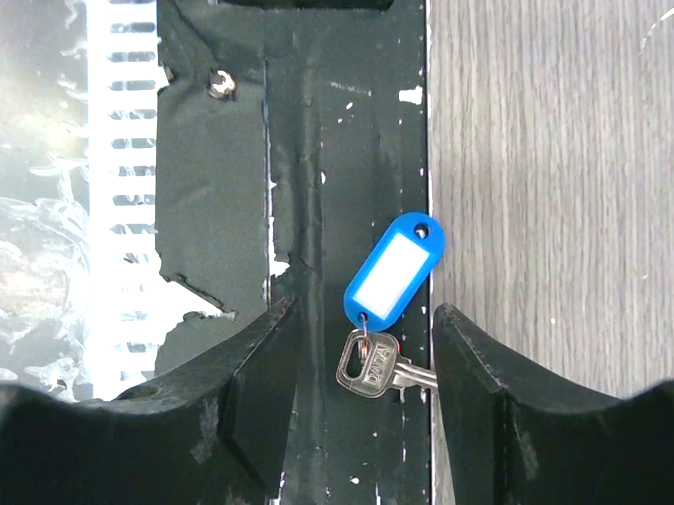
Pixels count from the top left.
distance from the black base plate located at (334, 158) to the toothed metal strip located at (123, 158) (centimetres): 8
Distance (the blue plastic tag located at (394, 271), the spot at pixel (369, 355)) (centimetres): 3
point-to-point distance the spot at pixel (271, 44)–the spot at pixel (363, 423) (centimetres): 15
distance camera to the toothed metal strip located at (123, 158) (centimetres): 18
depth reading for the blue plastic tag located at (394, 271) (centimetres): 17
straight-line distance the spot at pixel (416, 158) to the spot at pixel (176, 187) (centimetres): 9
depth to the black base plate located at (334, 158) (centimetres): 17
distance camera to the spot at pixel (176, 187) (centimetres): 18
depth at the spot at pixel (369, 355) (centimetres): 17
